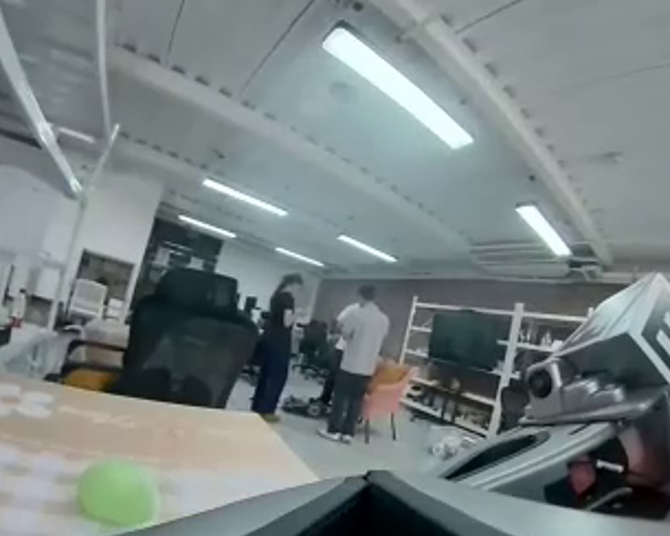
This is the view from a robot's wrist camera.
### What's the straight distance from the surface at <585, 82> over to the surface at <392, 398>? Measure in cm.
329.6 centimetres

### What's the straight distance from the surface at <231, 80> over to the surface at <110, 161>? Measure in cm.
349.9 centimetres

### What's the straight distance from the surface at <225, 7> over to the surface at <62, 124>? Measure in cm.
130.1 centimetres

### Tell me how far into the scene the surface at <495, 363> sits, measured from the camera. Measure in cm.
405.5 centimetres

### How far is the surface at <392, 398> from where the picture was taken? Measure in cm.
340.1 centimetres

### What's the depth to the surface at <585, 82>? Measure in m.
1.637 metres

